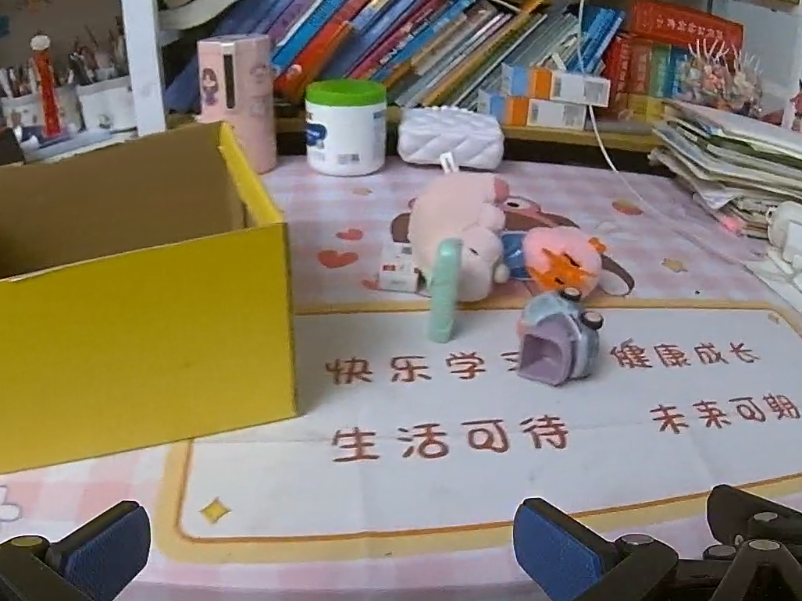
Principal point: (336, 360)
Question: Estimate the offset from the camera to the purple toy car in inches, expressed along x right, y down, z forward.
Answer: 5.3, -0.4, 13.2

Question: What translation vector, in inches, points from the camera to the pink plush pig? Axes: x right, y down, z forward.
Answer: 3.7, -4.1, 16.2

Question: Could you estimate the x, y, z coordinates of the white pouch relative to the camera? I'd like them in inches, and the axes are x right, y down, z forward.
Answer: 5.3, -10.4, 25.2

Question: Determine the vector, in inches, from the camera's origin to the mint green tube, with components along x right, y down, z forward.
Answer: 2.8, -1.8, 14.5

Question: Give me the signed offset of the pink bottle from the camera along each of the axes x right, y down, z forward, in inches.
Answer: -4.2, -11.6, 23.5

